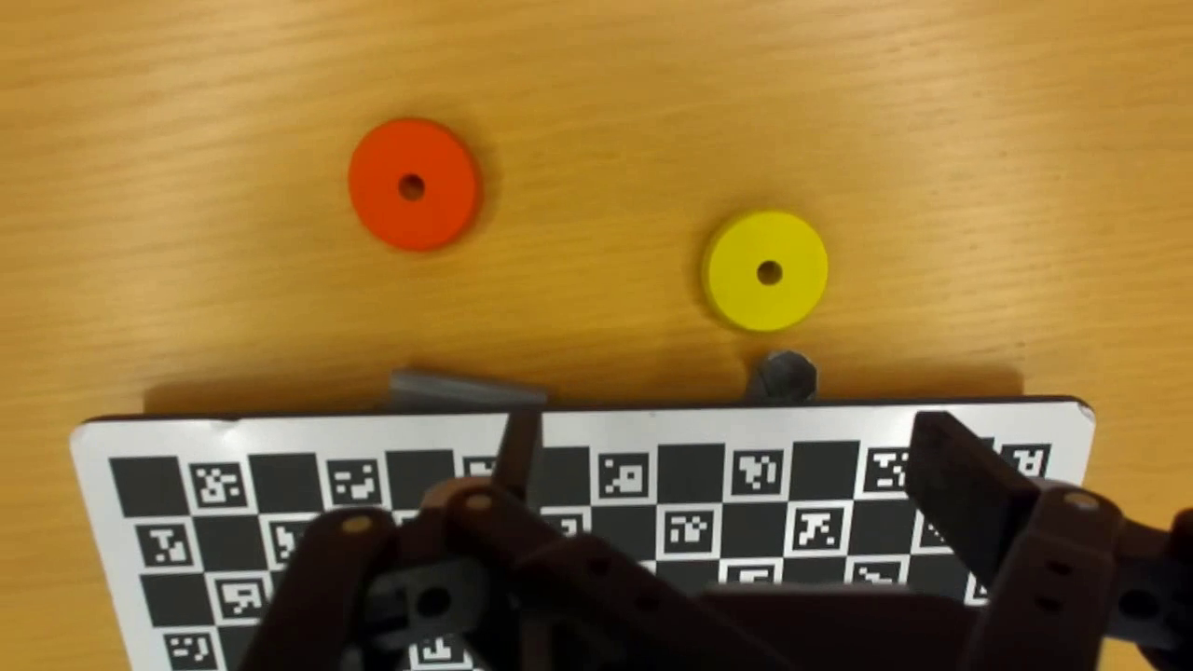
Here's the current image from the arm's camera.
**If the robot shifts sideways to the camera's right, does it go toward or away from the orange disc near (x=412, y=169)?**
away from

**Which of the yellow disc near (x=764, y=257) or the orange disc near (x=412, y=169) would a right-to-left scan of the image pass over second?**
the orange disc

**In a y-up frame laid over the photo, is the y component of the offset vector from the grey stub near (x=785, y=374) toward the yellow disc near (x=764, y=257) positive or negative?**
positive

**Suppose the wrist-camera picture is spun 180 degrees. Of the grey stub or the orange disc near (x=412, y=169), which ends up closer to the image's top?**
the grey stub

**Imagine arms parked at each side of the frame. Which arm, right or left, would need to stretch more to reach the grey stub?**
left

**Dragging the grey stub to the left in the image: away from the centre or toward the centre?**
toward the centre

